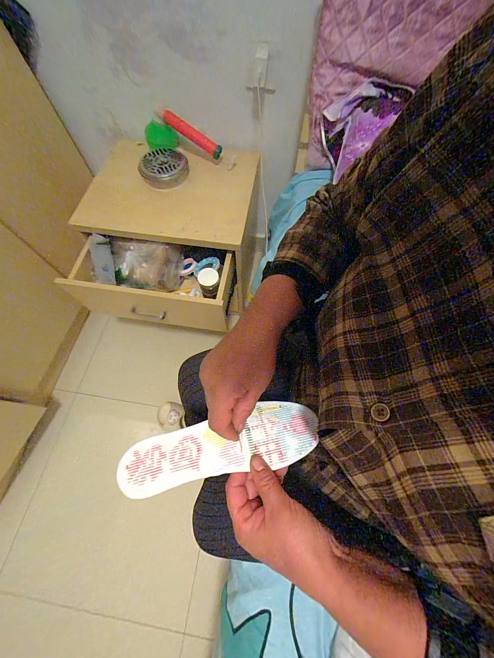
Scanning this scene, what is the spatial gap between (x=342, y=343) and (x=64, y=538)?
1249 millimetres

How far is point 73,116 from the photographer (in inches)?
32.12

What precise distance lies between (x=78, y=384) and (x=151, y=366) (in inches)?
10.60

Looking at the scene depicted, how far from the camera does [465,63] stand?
16.0cm

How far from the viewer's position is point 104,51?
2.105 ft

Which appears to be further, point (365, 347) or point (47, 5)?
point (47, 5)

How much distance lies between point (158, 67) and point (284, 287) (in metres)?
0.821

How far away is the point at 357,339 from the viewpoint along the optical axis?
26.6cm

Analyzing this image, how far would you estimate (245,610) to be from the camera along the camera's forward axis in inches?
15.41

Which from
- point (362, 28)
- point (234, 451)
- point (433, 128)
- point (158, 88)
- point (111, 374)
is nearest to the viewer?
point (433, 128)

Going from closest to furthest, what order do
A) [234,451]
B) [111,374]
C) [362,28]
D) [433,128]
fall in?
[433,128], [234,451], [362,28], [111,374]

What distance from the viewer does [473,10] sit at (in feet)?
1.620

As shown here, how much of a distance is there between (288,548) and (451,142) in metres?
0.345

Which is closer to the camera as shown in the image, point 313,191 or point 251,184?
point 313,191

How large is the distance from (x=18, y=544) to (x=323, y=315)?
49.62 inches

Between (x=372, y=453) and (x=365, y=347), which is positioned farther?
(x=365, y=347)

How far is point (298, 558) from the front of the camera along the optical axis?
0.204m

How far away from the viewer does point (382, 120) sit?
57.0 cm

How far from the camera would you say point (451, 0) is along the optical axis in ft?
1.594

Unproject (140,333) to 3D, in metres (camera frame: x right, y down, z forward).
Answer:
(-0.453, 0.019, 1.058)

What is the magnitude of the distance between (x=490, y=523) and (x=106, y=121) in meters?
1.221

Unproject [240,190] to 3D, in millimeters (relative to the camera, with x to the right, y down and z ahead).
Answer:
(-23, -483, 869)

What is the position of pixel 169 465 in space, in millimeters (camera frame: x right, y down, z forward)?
(-76, 134, 246)
